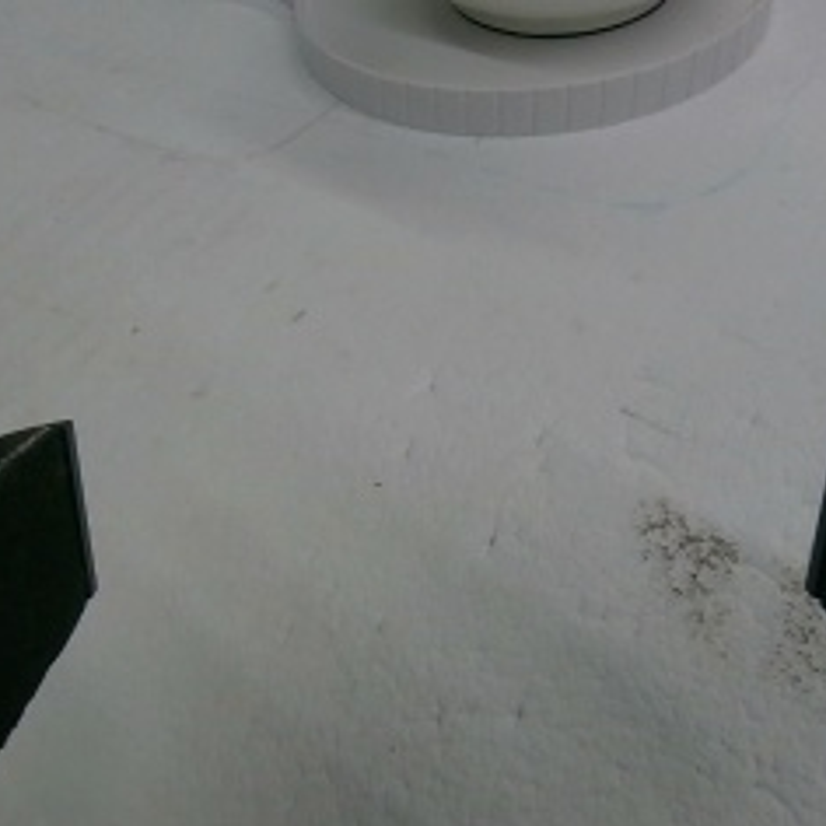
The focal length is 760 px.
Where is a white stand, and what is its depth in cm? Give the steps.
Position in the image: (537, 82)
Edge pixels: (309, 68), (736, 68)
Size in pixels = 736 − 309 = 427 px
Real size ≈ 13.9 cm
Depth = focal length × real size ÷ size in pixels = 760 × 13.9 ÷ 427 = 24.7 cm
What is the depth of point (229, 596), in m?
0.151
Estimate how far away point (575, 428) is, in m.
0.164
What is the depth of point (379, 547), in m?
0.153
